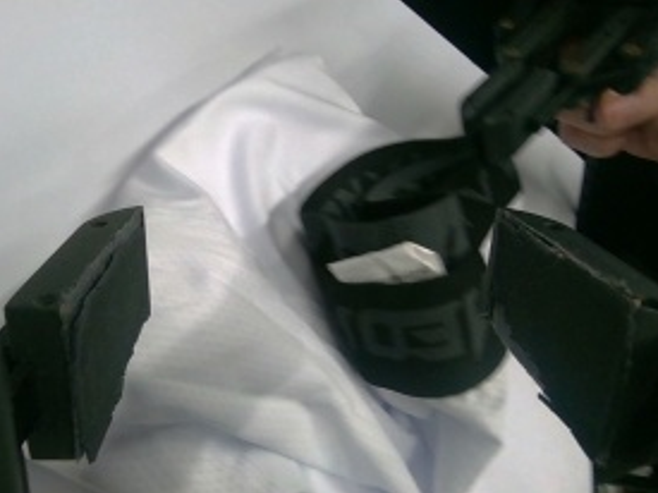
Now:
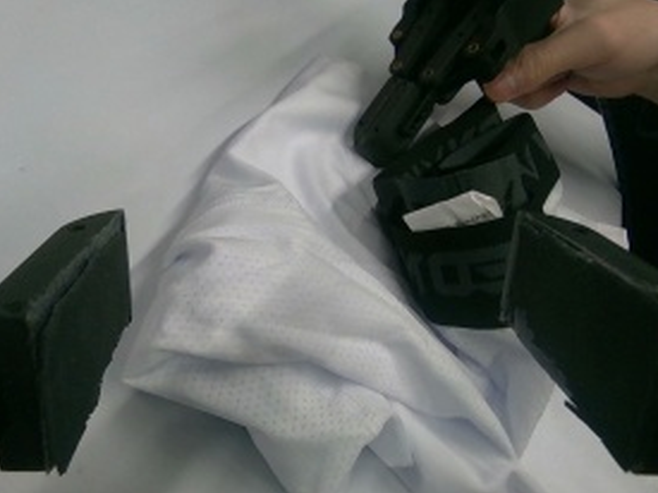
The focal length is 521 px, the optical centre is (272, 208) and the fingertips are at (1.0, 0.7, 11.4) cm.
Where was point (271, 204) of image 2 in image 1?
[192, 224]
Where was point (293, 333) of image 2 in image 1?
[193, 391]
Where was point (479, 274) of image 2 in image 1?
[415, 338]
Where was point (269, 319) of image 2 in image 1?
[165, 373]
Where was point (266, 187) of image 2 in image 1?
[191, 202]
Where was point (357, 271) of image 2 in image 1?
[284, 313]
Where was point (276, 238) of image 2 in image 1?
[189, 269]
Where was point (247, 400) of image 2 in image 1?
[130, 471]
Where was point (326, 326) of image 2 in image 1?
[236, 383]
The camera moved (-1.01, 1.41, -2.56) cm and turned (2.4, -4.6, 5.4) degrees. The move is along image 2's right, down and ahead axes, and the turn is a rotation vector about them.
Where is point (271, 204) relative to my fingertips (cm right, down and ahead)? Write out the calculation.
Same point in image 1: (192, 224)
Lens distortion: small
With the camera's turn undone = (192, 224) rotated by (-2.4, 4.6, -5.4) degrees = (237, 251)
Shift in y = 251 - 204 = 47 px
Pixels from centre = 251 - 208 = 43 px
Depth = (focal length * move down - pixels from centre * move ahead) / shift = (521 * 1.41 - 43 * (-2.56)) / 47 = (734.61 - (-110.08)) / 47 = 844.69 / 47 = 18.0 cm
Right of the camera = (x - centre x) * depth / focal length = (271 - 272) * 18.0 / 521 = 0.0 cm
Down from the camera = (y - centre y) * depth / focal length = (204 - 208) * 18.0 / 521 = -0.1 cm
Offset = (right, down, depth) - fingertips = (0.0, -0.1, 18.0) - (1.0, 0.7, 11.4) = (-1.0, -0.8, 6.6) cm
Between the fingers? no
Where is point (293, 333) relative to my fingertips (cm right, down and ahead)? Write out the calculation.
Same point in image 1: (193, 391)
Lens distortion: small
With the camera's turn undone = (193, 391) rotated by (-2.4, 4.6, -5.4) degrees = (253, 419)
Shift in y = 419 - 333 = 86 px
Pixels from centre = 419 - 208 = 211 px
Depth = (focal length * move down - pixels from centre * move ahead) / shift = (521 * 1.41 - 211 * (-2.56)) / 86 = (734.61 - (-540.16)) / 86 = 1274.77 / 86 = 14.8 cm
Right of the camera = (x - centre x) * depth / focal length = (293 - 272) * 14.8 / 521 = 0.6 cm
Down from the camera = (y - centre y) * depth / focal length = (333 - 208) * 14.8 / 521 = 3.6 cm
Offset = (right, down, depth) - fingertips = (0.6, 3.6, 14.8) - (1.0, 0.7, 11.4) = (-0.4, 2.9, 3.4) cm
Between the fingers? no
